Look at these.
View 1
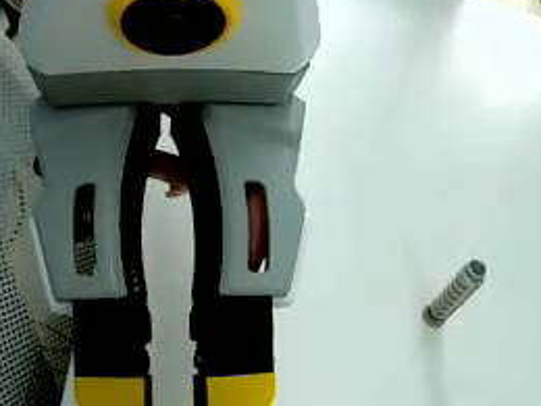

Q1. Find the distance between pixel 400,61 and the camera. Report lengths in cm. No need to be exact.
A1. 46

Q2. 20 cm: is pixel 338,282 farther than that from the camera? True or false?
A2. True.

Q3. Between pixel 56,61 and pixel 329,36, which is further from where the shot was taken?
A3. pixel 329,36

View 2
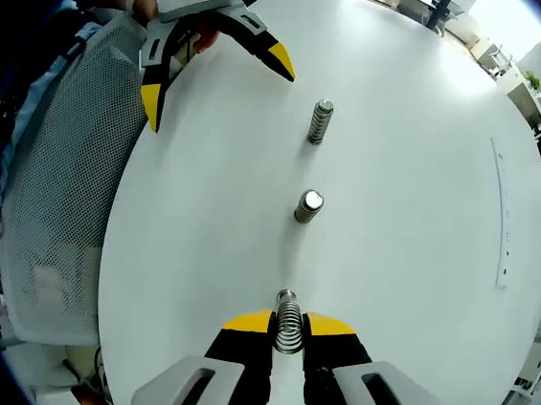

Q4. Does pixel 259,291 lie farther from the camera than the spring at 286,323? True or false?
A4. True.

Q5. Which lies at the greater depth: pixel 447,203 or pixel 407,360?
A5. pixel 447,203

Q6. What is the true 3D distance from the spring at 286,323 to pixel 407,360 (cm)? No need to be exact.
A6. 20

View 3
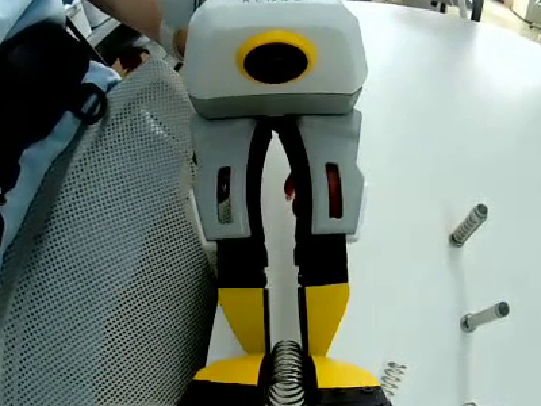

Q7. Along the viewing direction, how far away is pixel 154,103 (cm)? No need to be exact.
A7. 24

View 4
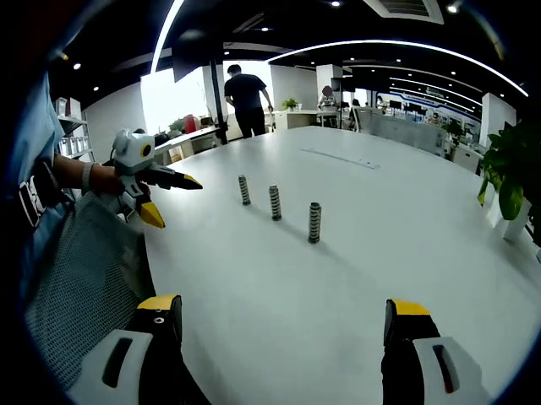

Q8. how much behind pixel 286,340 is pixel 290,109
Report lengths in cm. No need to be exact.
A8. 349

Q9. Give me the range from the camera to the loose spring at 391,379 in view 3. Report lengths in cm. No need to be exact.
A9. 18

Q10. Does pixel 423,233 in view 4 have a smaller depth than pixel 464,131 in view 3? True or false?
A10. True.

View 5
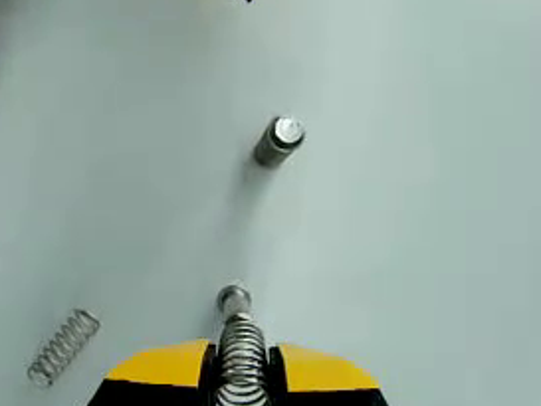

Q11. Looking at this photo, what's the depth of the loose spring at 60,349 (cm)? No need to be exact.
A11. 20

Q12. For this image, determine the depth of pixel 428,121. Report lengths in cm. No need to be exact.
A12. 24

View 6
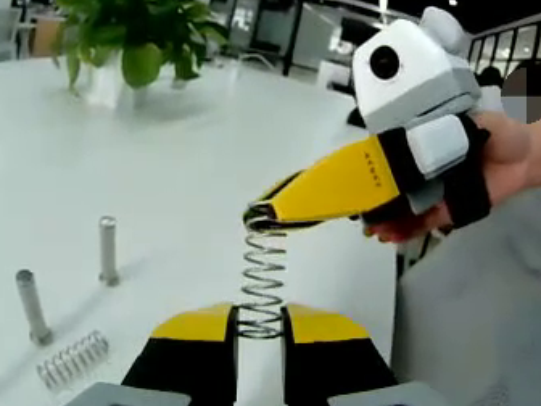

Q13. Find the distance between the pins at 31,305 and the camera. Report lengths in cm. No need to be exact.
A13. 16

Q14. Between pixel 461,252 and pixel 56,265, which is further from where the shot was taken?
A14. pixel 461,252

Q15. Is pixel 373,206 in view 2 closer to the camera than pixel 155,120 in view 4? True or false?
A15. True.

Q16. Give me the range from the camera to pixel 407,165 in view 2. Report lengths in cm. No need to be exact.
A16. 19

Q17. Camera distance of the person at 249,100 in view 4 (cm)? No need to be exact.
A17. 198

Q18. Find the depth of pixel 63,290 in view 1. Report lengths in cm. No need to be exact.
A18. 11

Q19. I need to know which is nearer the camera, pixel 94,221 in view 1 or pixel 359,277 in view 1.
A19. pixel 94,221 in view 1

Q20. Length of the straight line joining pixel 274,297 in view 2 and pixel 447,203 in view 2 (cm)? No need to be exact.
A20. 24

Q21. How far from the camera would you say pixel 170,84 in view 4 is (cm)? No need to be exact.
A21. 278

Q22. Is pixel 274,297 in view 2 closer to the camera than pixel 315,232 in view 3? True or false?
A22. False.

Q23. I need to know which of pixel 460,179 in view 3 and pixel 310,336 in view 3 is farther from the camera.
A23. pixel 460,179 in view 3

